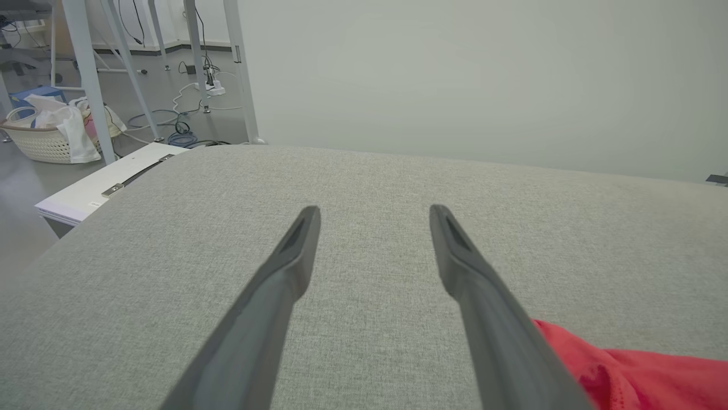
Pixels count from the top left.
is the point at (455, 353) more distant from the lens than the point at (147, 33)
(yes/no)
No.

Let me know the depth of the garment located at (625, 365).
0.174m.

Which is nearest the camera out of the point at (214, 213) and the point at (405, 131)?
Looks like the point at (214, 213).

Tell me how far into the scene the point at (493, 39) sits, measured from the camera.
Its depth is about 0.517m.

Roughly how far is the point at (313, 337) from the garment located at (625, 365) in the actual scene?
About 0.212m.

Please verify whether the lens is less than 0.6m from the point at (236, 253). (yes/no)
Yes.

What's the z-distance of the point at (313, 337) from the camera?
It's 0.195m away.

